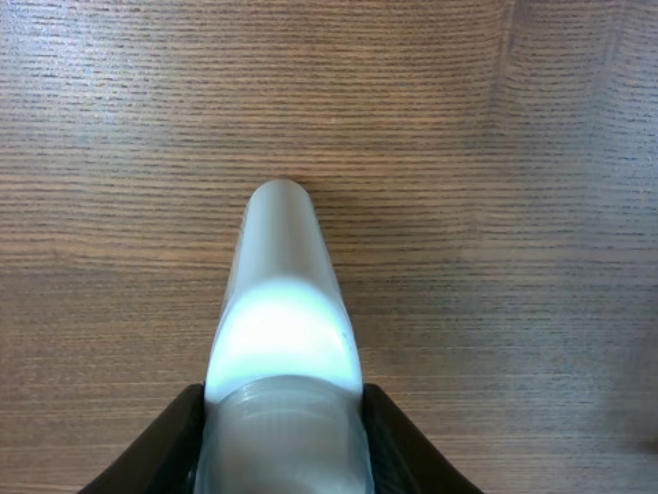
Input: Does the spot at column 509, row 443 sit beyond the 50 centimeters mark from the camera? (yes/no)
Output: no
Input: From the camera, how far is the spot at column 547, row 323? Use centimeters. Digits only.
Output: 19.6
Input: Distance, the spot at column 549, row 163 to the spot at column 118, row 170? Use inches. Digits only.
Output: 6.3
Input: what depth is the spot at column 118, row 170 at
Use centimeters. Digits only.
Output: 15.9
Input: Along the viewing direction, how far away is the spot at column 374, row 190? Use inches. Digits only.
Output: 6.7
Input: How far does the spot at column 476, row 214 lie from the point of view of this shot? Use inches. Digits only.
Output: 6.9
